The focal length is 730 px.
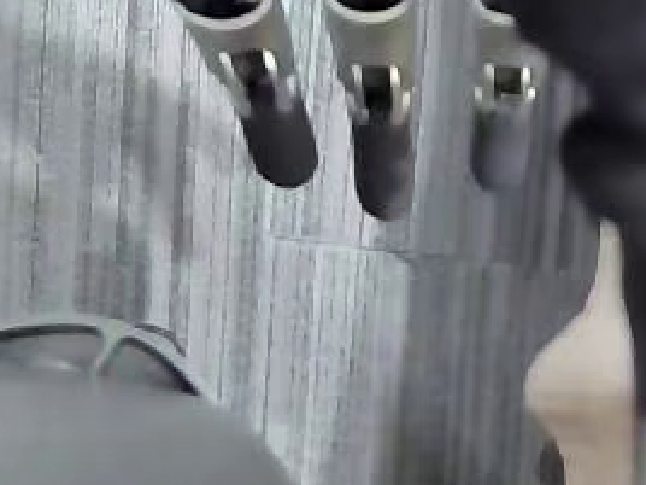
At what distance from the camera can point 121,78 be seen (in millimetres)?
649

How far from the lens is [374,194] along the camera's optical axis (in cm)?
18.7

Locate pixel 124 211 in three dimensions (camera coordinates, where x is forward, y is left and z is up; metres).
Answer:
(0.644, 0.158, 0.024)

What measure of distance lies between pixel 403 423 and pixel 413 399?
0.97 inches

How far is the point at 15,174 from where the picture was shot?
63.2 cm

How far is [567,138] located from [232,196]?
0.602m

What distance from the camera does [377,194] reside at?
18.6 centimetres

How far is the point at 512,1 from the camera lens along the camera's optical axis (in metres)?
0.069

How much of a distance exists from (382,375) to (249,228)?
7.12 inches

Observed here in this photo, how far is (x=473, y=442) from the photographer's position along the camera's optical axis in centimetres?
69.2

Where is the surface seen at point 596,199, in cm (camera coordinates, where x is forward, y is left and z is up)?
(6.5, -2.5, 0.4)

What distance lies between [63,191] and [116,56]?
11.8 cm

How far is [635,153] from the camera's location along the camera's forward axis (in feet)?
0.196

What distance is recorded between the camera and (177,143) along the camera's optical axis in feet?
2.150

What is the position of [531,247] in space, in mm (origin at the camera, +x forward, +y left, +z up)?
(711, -210, -4)

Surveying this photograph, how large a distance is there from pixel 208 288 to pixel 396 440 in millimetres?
223

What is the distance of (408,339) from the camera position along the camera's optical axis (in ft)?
2.254
